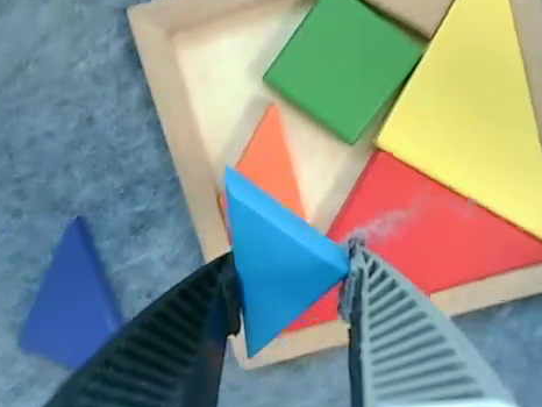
To grasp the green square, what opening width is needed, in m? Answer: 0.035 m
If you stretched a string from the green square near (347,58) straight to the red triangle near (440,238), how long would it be, in m? Answer: 0.062 m
How much distance separates the camera from the green square, in m? Answer: 0.157 m
